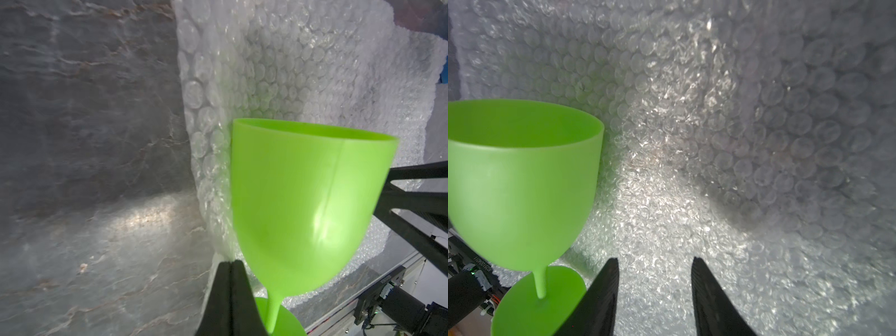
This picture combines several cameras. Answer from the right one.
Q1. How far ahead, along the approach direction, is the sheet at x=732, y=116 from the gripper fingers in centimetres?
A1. 4.1 centimetres more.

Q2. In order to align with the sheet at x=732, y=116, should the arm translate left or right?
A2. The answer is right.

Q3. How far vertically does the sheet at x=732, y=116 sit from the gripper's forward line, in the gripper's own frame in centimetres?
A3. You need 6.3 centimetres up.

